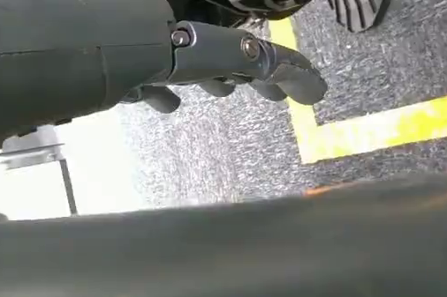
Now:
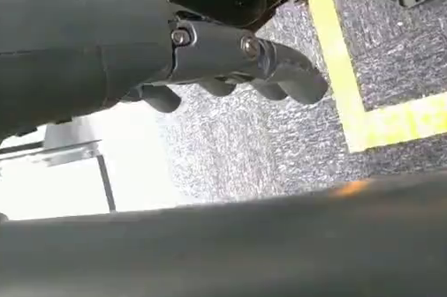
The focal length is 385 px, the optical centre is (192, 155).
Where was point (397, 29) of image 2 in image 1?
[345, 51]
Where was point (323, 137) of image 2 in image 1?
[279, 149]
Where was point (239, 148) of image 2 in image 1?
[201, 156]
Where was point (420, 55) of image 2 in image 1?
[365, 77]
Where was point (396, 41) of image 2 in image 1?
[345, 62]
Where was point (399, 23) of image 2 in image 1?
[348, 46]
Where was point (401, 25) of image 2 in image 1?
[349, 47]
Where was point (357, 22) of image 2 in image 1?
[311, 42]
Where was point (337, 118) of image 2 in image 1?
[292, 131]
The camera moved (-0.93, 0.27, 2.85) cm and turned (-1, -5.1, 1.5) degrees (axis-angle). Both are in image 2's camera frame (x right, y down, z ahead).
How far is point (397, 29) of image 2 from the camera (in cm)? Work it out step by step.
Match in image 1: (345, 51)
Lens distortion: small
Corrected for the turn = (345, 51) rotated by (1, 5.1, -1.5) degrees = (384, 35)
Shift in x = 384 - 397 = -13 px
Pixels from centre = 384 - 192 = 192 px
Depth = (focal length · move right - pixels from centre · move ahead) / shift = (385 · (-0.93) - 192 · 2.85) / (-13) = (-358.05 - 547.2) / (-13) = -905.25 / (-13) = 69.6 cm
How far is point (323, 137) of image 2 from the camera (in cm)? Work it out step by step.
Match in image 1: (279, 149)
Lens distortion: small
Corrected for the turn = (279, 149) rotated by (1, 5.1, -1.5) degrees = (316, 139)
Shift in x = 316 - 323 = -7 px, too small to triangulate
Estimated depth ≈ 90.6 cm
